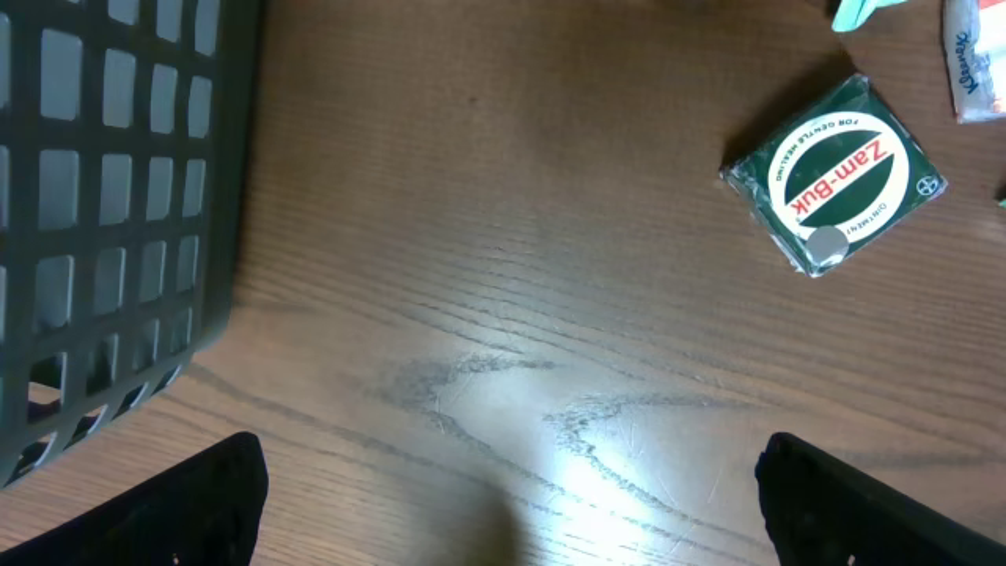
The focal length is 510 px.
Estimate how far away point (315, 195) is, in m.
0.283
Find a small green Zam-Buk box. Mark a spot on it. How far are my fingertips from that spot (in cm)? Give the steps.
Where the fingertips would meet: at (501, 465), depth ~ 9.5 cm
Small green Zam-Buk box: at (840, 175), depth ~ 21.5 cm
Ahead = object depth - fingertip depth = 21.5 - 9.5 = 12.0 cm
Right of the fingertips ~ 14.2 cm
Down from the fingertips ~ -8.0 cm
Total distance = sqrt(ahead**2 + right**2 + down**2) = sqrt(12.0**2 + 14.2**2 + (-8.0)**2) = 20.2 cm
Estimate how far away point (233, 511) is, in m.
0.086
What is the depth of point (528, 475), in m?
0.290
